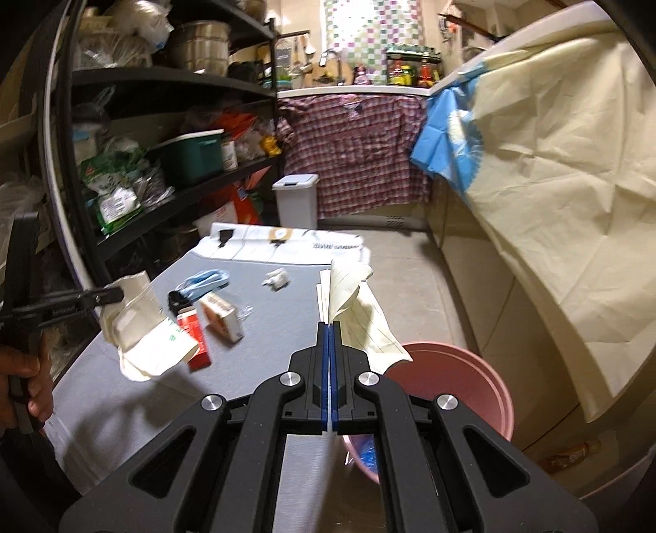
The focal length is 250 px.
Input: What distance is the pink bin from the camera at? (in cm) Roughly is fine. If something is missing from the image, reply "unknown".
Output: 34 centimeters
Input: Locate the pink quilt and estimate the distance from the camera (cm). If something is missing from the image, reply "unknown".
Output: unknown
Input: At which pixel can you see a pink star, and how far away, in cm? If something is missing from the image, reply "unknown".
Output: unknown
